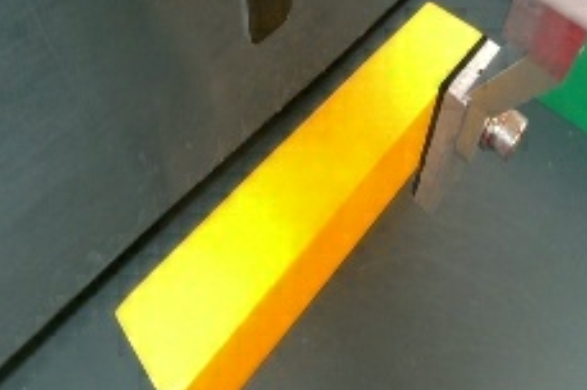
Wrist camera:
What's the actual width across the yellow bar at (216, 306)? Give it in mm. Around 52 millimeters, I'd say.
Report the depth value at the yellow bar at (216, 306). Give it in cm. 14.5 centimeters.
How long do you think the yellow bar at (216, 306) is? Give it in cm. It comes to about 19.6 centimeters.
